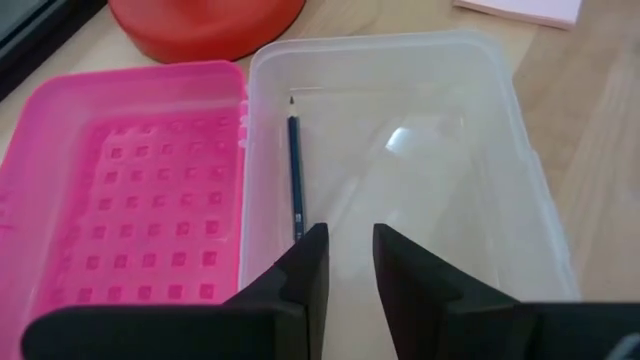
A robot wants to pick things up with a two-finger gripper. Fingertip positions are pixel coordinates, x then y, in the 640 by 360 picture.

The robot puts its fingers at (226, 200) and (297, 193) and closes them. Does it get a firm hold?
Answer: Yes

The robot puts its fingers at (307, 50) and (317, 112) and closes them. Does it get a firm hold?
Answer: Yes

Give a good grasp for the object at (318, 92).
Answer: [[216, 259], [311, 168]]

